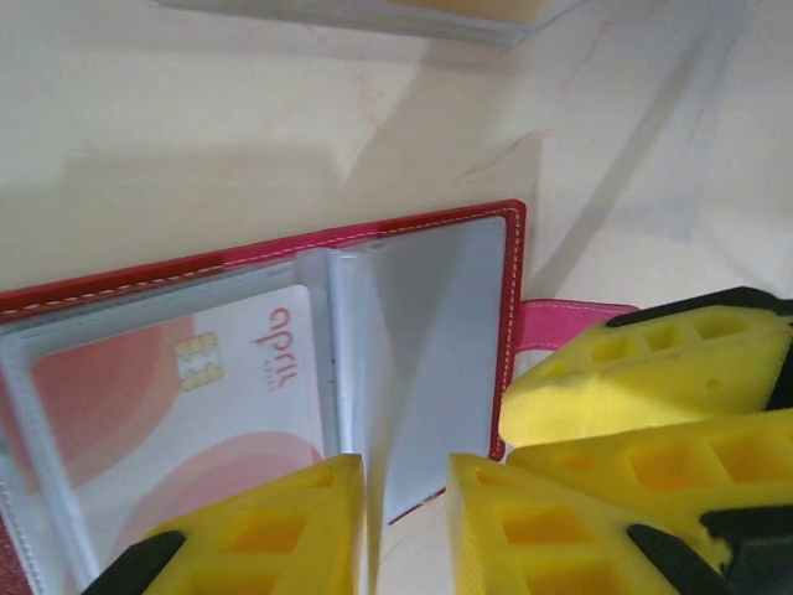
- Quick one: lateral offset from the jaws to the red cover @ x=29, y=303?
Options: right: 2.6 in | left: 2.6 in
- left: 2.6 in
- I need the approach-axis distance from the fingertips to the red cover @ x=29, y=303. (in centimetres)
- 0.6 cm
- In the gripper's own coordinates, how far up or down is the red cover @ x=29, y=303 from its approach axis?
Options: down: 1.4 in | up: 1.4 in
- up: 1.4 in
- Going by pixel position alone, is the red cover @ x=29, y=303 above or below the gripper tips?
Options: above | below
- above
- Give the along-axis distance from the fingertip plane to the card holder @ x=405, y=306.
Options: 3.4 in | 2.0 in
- 2.0 in
